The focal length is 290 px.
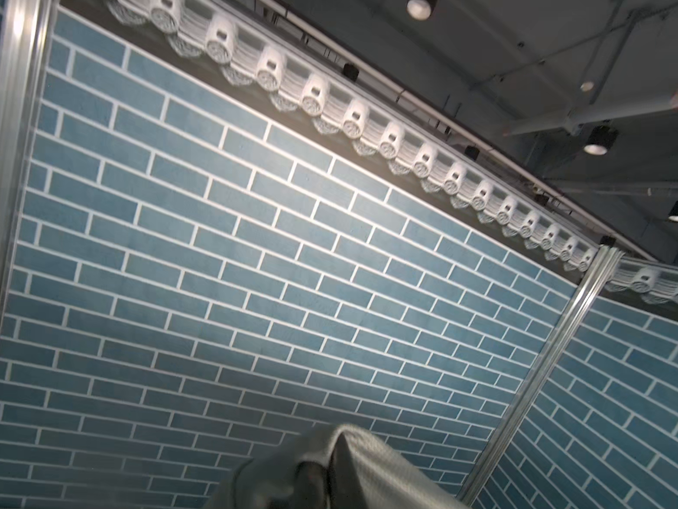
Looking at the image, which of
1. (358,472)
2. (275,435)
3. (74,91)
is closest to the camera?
(358,472)

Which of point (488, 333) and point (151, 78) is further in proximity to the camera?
point (488, 333)

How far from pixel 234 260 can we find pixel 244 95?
25.4 centimetres

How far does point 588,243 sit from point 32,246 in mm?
1159

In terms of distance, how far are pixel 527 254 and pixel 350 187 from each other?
497mm

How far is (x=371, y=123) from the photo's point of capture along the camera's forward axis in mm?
531

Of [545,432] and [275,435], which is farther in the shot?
[545,432]

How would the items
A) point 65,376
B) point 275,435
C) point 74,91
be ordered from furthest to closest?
point 275,435, point 65,376, point 74,91

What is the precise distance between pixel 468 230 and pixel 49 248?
77.8cm

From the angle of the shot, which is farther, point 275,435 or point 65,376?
point 275,435

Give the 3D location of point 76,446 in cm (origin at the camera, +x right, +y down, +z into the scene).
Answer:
(-51.6, 35.0, 51.9)

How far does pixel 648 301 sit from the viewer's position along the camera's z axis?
0.702 metres

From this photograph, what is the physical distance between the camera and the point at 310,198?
0.543 metres

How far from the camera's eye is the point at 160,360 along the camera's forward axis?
52.6 cm

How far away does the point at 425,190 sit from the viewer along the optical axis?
61.3cm

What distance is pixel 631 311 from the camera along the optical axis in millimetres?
722

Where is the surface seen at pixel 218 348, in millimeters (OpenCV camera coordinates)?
(-242, 176, 558)

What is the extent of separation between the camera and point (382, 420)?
74.2cm

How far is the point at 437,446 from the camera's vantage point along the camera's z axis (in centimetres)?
83.3

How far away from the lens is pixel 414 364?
2.384ft

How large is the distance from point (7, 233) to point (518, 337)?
1.086 meters

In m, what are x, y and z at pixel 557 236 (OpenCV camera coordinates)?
(0.537, -0.037, 0.746)

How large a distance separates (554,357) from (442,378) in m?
0.333
